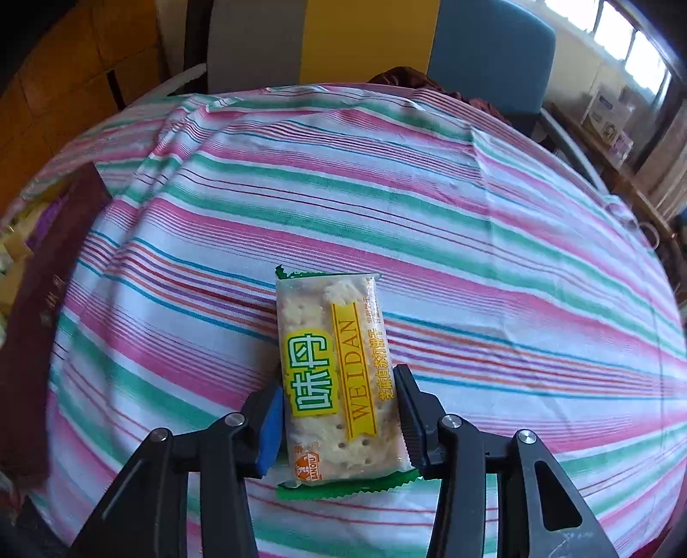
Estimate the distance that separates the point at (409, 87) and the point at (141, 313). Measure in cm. approximately 53.5 cm
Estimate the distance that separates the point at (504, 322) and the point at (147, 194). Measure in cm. approximately 31.0 cm
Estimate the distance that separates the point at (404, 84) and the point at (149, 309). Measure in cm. approximately 54.0 cm
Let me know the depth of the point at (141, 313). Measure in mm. approximately 124 mm
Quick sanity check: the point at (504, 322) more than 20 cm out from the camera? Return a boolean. false
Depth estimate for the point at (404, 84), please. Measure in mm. approximately 373 mm
